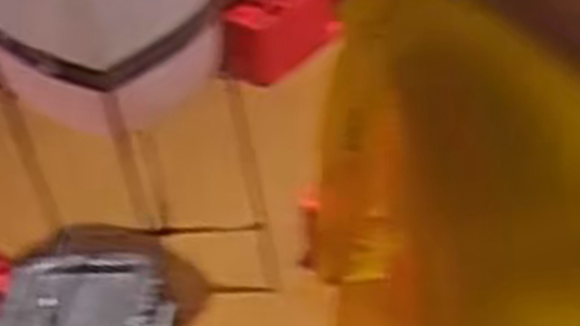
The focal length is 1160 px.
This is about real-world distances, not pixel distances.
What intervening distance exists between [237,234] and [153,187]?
0.490 ft

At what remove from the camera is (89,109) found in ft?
5.170

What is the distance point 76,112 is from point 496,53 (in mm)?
895

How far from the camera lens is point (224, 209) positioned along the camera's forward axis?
179.6 centimetres

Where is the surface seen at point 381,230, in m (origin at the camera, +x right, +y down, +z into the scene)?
(0.107, 0.078, 1.342)

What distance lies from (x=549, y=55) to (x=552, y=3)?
5.6 cm

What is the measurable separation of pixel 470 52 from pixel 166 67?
2.276ft

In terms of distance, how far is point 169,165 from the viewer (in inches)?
69.92

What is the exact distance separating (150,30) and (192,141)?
358mm

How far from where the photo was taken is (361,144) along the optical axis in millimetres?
1186

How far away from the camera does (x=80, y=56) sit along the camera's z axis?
141.3 cm

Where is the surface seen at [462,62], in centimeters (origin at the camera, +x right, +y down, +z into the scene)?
(12.8, -7.5, 85.8)

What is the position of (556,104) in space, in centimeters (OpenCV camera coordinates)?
(19.3, -4.2, 82.9)

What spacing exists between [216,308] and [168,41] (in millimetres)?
667

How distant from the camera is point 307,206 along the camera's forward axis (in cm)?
188.7

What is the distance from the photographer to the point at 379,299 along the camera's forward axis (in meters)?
1.532

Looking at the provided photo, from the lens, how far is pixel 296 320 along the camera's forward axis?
1.964 meters

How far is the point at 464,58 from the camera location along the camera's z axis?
85.0 cm
